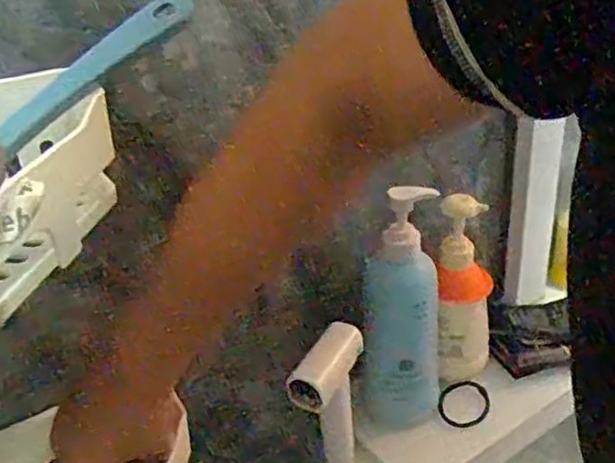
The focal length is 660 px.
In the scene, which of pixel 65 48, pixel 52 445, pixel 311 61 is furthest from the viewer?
pixel 52 445

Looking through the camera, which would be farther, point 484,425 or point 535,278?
point 535,278

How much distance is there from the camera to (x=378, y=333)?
0.566m

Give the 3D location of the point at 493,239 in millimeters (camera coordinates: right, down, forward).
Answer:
(208, 9, 728)

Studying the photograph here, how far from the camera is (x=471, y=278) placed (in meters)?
0.628

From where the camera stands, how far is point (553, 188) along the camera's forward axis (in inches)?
28.42

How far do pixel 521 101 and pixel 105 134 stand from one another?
219 mm

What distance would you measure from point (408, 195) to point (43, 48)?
290 mm

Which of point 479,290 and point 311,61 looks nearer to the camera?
point 311,61

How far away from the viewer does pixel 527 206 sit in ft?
2.373

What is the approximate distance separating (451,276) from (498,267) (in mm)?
147

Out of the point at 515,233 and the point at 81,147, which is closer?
the point at 81,147

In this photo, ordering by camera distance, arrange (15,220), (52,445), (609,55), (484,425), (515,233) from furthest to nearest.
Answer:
(515,233) → (484,425) → (52,445) → (609,55) → (15,220)

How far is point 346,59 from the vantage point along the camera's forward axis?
462mm

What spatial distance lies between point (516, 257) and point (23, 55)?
56.2cm

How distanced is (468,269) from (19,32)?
43.1 cm

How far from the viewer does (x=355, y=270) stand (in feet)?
1.782

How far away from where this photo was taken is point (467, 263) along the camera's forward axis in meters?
0.622

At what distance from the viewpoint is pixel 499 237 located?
0.729 metres

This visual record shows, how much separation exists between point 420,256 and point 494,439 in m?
0.192

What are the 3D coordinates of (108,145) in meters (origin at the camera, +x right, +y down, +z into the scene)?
(-0.110, -0.048, 0.366)

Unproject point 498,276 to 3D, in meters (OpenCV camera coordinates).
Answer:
(0.221, 0.052, 0.753)

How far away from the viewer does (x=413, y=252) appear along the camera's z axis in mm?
554
